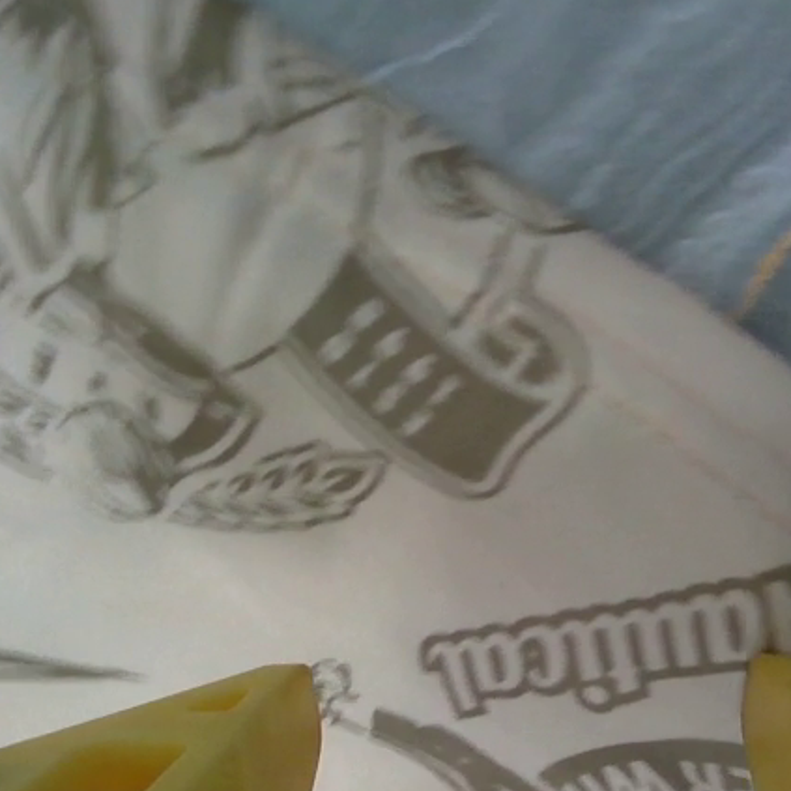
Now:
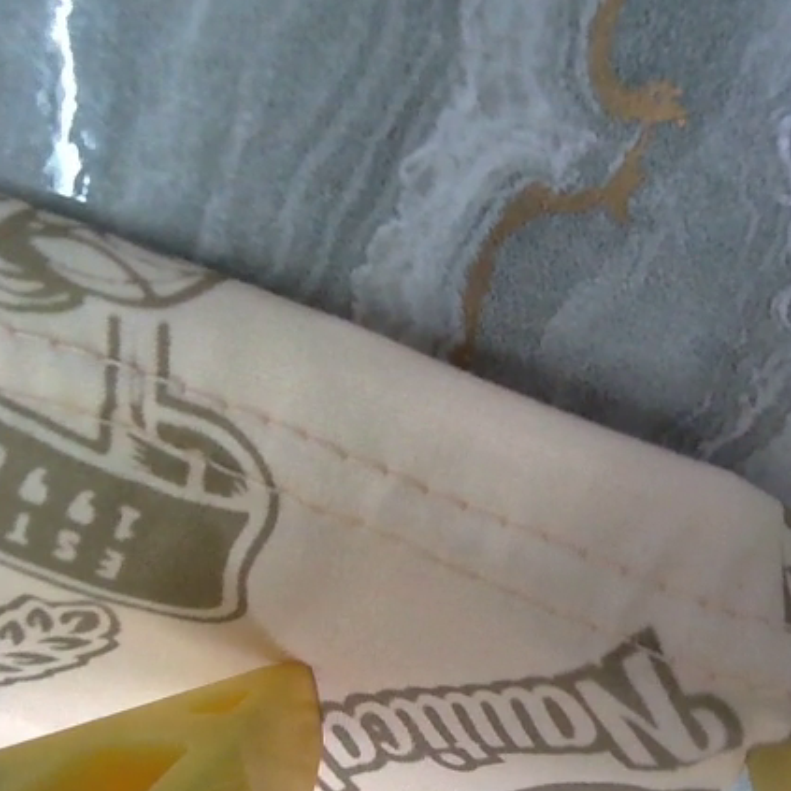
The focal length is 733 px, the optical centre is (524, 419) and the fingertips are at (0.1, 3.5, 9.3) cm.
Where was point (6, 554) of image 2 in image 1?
[342, 392]
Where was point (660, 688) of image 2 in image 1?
out of view
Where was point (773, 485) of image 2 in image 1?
out of view
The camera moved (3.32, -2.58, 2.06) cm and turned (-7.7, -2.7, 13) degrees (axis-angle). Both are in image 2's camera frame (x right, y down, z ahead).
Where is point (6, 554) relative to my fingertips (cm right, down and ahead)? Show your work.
Match in image 1: (342, 392)
Lens distortion: small
Without the rotation = (342, 392) rotated by (7.7, 2.7, -13) degrees = (364, 332)
Disparity in x = 364 - 6 = 358 px
Pixels from centre = 364 - 524 = -160 px
Depth = (focal length * move right - pixels from centre * move ahead) / disparity = (733 * 3.32 - (-160) * 2.06) / 358 = (2433.56 - (-329.6)) / 358 = 2763.16 / 358 = 7.7 cm
Right of the camera = (x - centre x) * depth / focal length = (6 - 524) * 7.7 / 733 = -5.4 cm
Down from the camera = (y - centre y) * depth / focal length = (554 - 419) * 7.7 / 733 = 1.4 cm
From the fingertips = (right, down, depth) - fingertips = (-5.4, 1.4, 7.7) - (0.1, 3.5, 9.3) = (-5.5, -2.1, -1.6) cm
Between the fingers? no
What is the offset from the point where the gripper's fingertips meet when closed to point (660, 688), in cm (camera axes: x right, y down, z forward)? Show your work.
Match in image 1: out of view, so can't triangulate
Estimated depth: about 7.1 cm
Right of the camera = (x - centre x) * depth / focal length = (660 - 524) * 7.1 / 733 = 1.3 cm
Down from the camera = (y - centre y) * depth / focal length = (688 - 419) * 7.1 / 733 = 2.6 cm
From the fingertips = (right, down, depth) - fingertips = (1.3, 2.6, 7.1) - (0.1, 3.5, 9.3) = (1.2, -0.9, -2.2) cm
Between the fingers? maybe
